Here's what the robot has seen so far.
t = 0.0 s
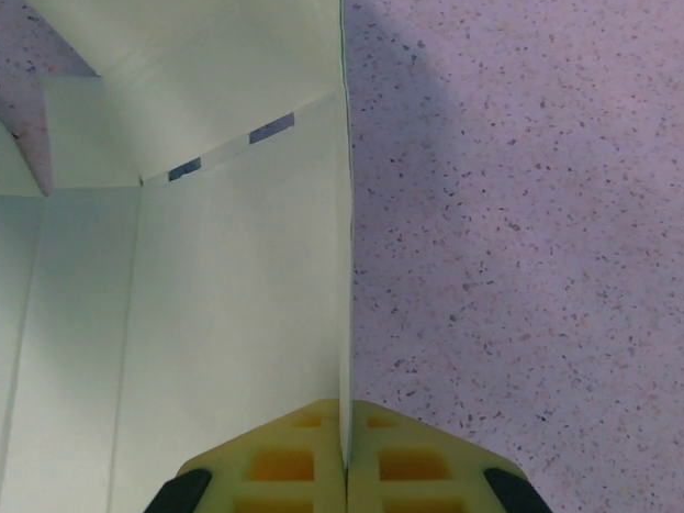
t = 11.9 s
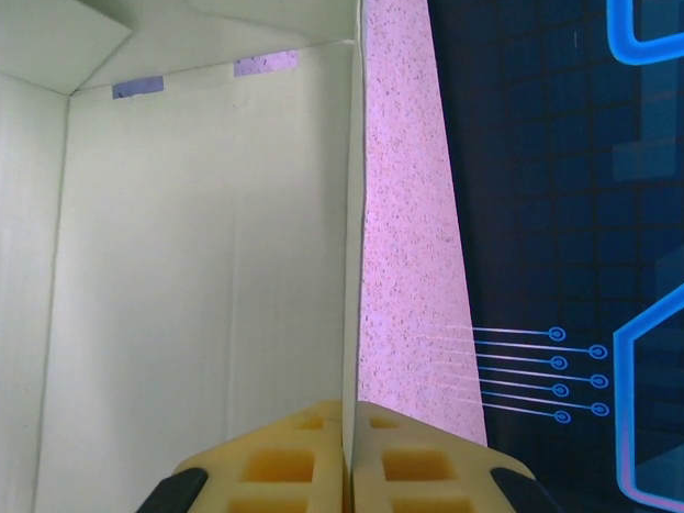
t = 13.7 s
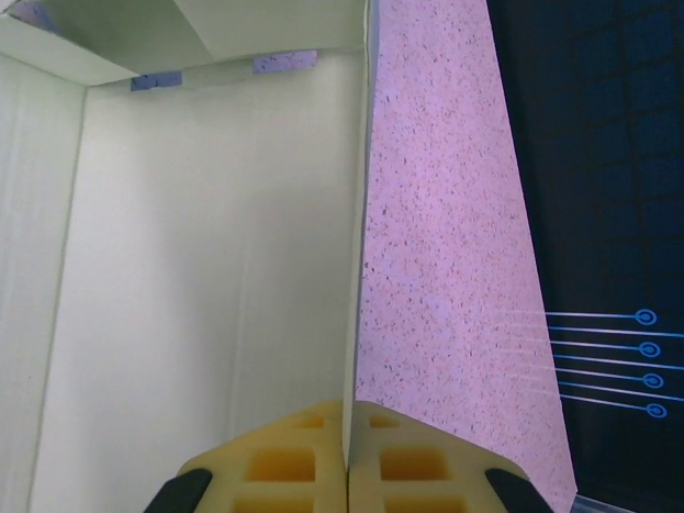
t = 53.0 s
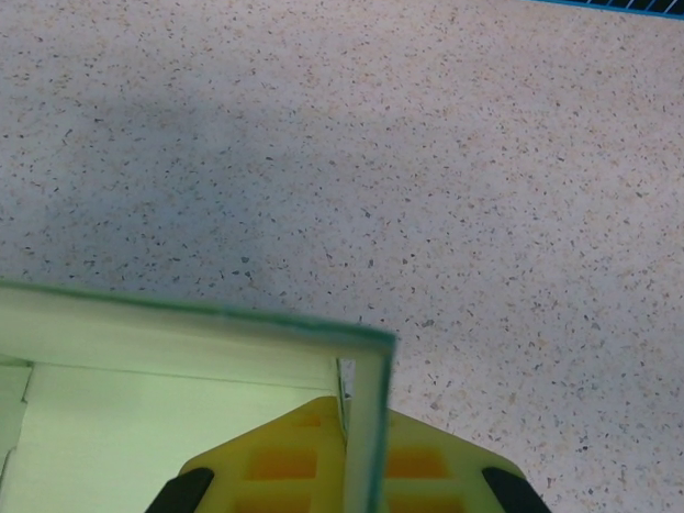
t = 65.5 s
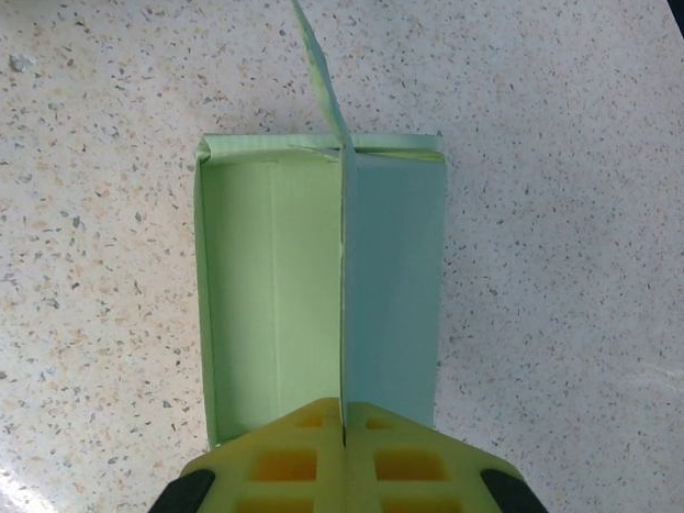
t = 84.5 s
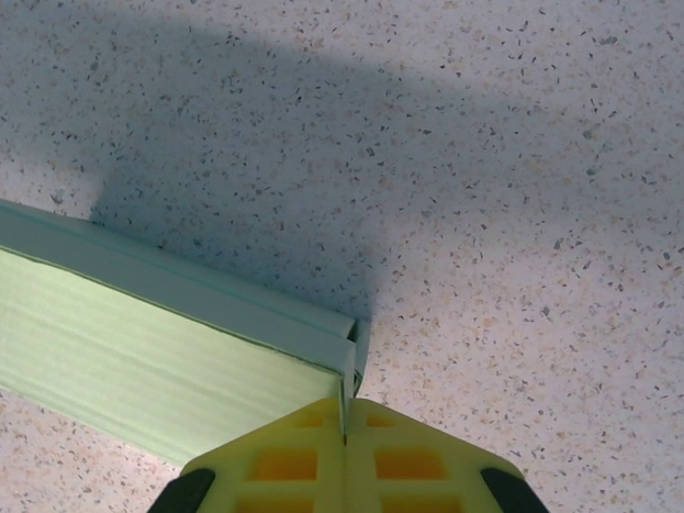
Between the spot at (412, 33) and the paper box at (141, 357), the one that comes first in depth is the paper box at (141, 357).
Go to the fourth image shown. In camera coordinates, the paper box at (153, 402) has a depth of 0.197 metres.
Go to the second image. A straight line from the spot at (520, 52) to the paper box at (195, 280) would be 0.391 metres long.
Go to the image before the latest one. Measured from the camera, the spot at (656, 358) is 0.348 metres away.
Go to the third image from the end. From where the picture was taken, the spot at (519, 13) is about 0.353 metres away.
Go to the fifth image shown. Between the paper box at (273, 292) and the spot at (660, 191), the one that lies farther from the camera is the spot at (660, 191).
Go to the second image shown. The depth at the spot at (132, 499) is 0.137 metres.
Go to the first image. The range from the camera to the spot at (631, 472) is 0.236 metres.
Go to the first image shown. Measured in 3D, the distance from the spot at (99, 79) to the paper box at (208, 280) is 0.103 metres.
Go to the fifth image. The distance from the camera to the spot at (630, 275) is 0.336 metres.
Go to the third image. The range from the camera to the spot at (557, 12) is 0.371 metres.
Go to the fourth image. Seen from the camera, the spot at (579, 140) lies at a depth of 0.307 metres.
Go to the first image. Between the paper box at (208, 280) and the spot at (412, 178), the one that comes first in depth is the paper box at (208, 280).
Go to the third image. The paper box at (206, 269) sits 0.142 metres from the camera.
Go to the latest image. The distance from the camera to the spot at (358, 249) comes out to 0.210 metres.
